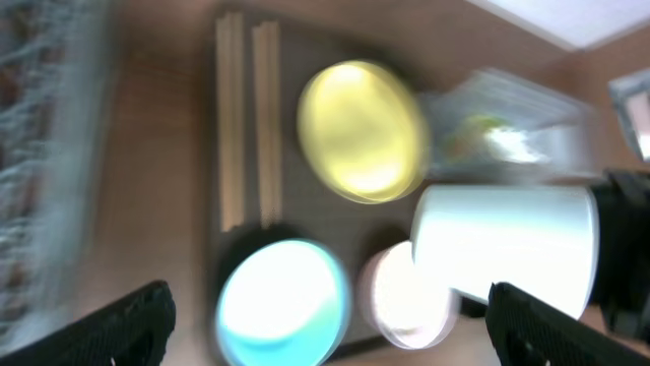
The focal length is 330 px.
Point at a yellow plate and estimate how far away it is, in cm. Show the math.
Pixel: (362, 130)
Opposite edges: (333, 65), (391, 200)
Apparent size = √((391 − 333)² + (200 − 65)²) = 147 px
Actual size ≈ 18.7 cm
Depth = focal length × actual size ÷ apparent size = 330 × 18.7 ÷ 147 = 42.0 cm
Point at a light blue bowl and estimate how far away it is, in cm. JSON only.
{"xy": [282, 304], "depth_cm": 34.2}
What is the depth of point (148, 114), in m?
0.318
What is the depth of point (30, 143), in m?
0.260
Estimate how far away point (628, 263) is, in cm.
17.0
